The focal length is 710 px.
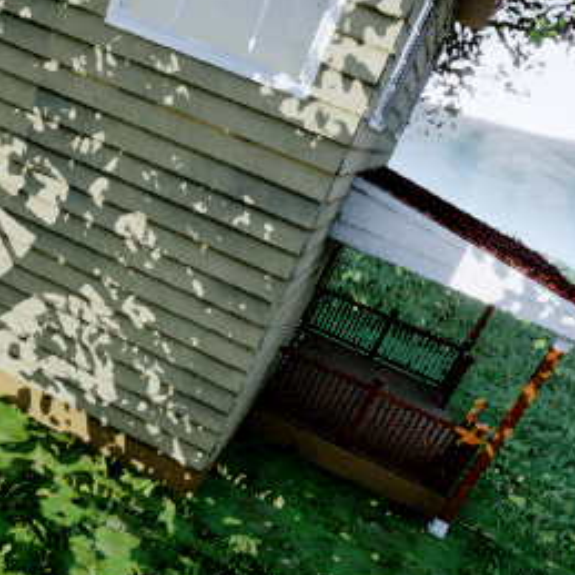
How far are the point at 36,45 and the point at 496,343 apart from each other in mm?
18042

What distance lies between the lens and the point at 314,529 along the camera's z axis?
26.7ft

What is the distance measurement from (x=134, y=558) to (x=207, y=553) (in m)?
0.87

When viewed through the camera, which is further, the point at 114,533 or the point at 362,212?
the point at 362,212

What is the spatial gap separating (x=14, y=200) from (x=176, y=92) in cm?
202

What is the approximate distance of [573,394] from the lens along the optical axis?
2061cm

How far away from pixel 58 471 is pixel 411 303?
1698 centimetres

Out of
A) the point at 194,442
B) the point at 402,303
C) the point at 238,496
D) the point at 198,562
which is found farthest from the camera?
the point at 402,303

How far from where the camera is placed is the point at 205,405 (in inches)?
291

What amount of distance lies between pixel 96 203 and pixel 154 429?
244 cm

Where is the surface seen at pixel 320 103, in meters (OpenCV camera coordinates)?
(0.21, -1.51, 6.81)

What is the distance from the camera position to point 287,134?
6.89m

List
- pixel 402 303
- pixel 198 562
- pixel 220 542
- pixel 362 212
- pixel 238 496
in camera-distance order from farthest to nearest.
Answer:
pixel 402 303 → pixel 362 212 → pixel 238 496 → pixel 220 542 → pixel 198 562

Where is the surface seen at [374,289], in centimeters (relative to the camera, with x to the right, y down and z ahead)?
(233, 25, 2190)

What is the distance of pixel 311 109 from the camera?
6826 mm

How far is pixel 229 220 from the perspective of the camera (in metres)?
7.07

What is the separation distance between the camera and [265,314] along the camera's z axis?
7152 millimetres

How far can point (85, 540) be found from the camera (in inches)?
241

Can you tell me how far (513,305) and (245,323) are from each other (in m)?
3.29

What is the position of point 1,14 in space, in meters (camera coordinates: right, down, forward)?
(-2.80, -2.58, 7.15)

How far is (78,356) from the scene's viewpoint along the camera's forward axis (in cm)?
755
